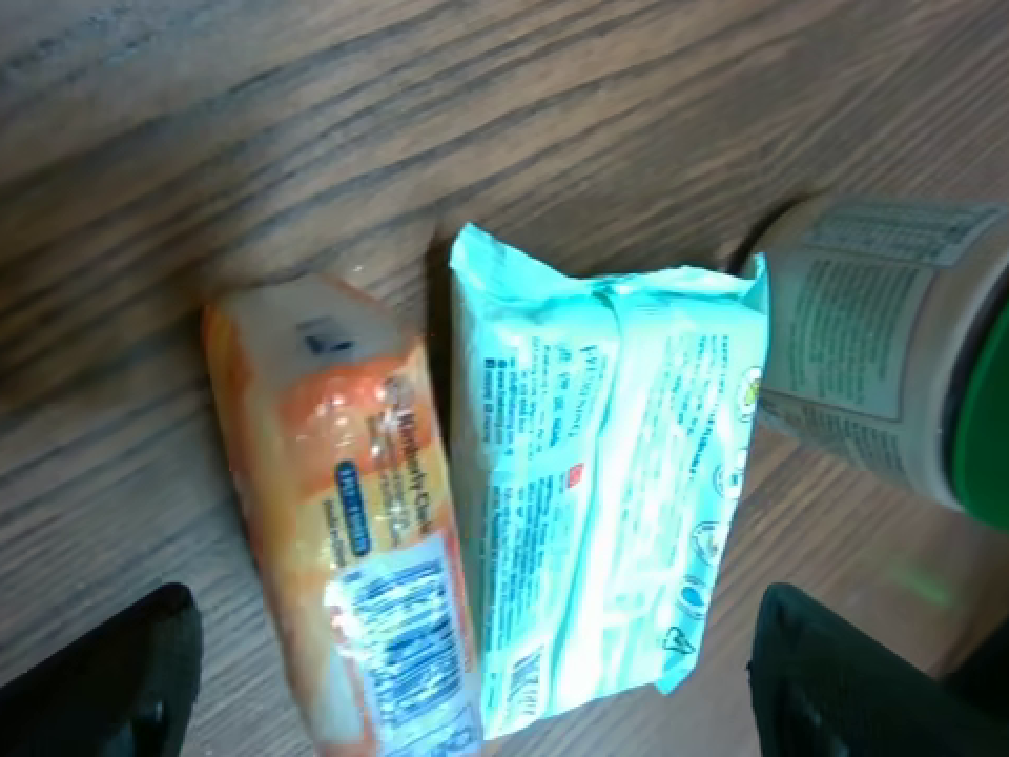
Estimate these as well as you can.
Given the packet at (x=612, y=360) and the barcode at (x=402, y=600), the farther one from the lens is the packet.
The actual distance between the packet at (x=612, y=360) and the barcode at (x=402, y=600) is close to 6.4 cm.
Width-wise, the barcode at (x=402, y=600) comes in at 1.4 cm.
